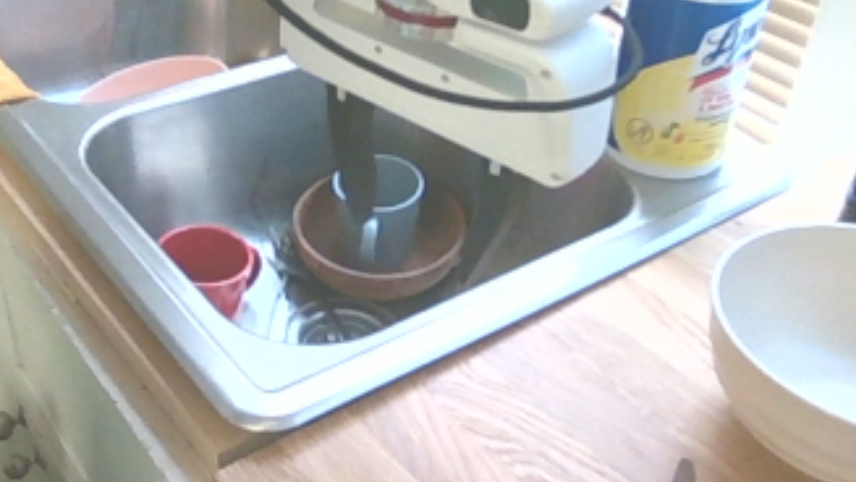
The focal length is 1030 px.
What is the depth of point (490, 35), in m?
0.460
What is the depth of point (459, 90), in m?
0.500
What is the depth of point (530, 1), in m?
0.432
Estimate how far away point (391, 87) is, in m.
0.532
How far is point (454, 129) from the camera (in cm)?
51.4
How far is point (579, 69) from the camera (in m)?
0.442
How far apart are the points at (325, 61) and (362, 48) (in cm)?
3.0
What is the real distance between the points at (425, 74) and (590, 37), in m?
0.089
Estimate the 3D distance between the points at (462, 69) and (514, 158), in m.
0.050
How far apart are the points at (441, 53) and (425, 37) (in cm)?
1.1
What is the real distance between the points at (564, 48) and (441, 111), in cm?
8.6
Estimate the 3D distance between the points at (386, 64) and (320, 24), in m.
0.046
